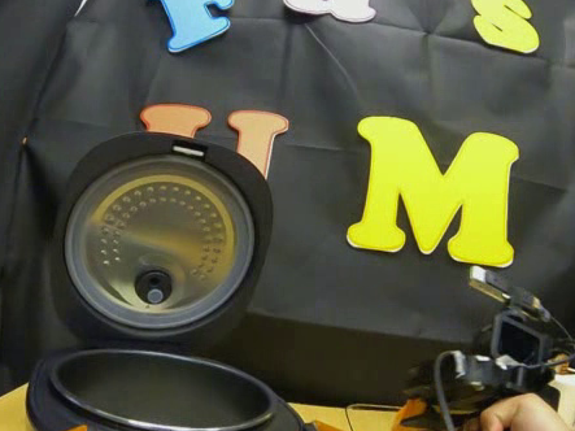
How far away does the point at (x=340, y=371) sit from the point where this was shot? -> 0.721 m
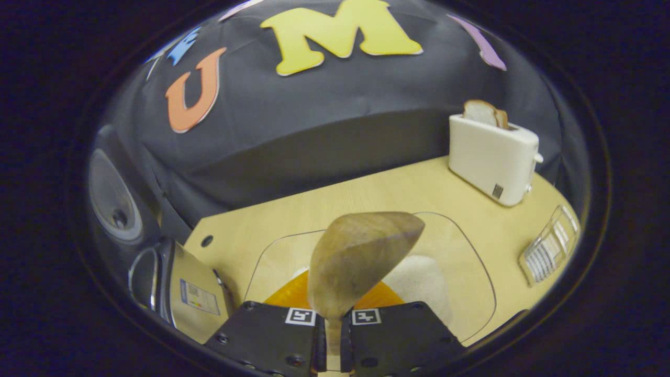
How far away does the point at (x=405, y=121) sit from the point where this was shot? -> 0.356 m
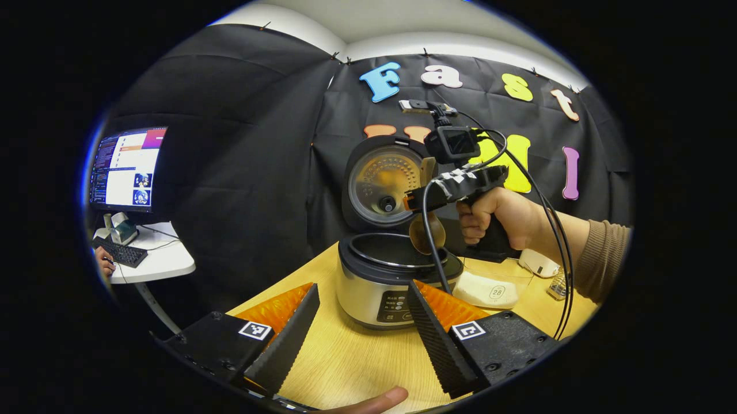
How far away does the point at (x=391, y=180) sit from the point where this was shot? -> 0.397 m
